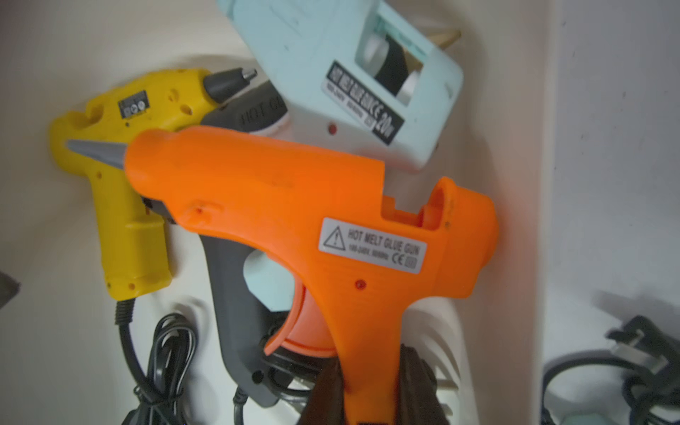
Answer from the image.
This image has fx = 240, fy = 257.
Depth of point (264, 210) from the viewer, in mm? About 70 millimetres.
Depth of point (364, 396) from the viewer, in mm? About 75 millimetres.
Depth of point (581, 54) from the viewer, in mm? About 109 millimetres.
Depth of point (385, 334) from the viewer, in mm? About 74 millimetres.
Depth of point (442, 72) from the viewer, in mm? About 70 millimetres.
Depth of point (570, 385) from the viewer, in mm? About 125 millimetres.
